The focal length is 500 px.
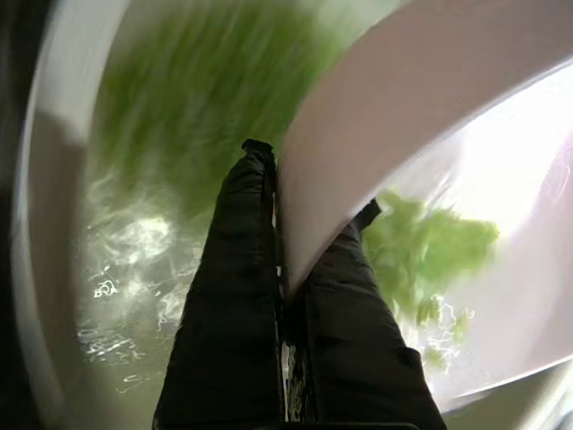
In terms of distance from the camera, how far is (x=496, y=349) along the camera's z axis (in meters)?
0.190

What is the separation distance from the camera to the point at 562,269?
18.3 cm

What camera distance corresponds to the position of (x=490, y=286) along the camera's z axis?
19.0 centimetres

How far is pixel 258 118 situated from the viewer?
262mm

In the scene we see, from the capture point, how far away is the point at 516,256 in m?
0.187

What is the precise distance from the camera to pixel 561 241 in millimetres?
182

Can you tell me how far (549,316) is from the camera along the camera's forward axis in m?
0.187
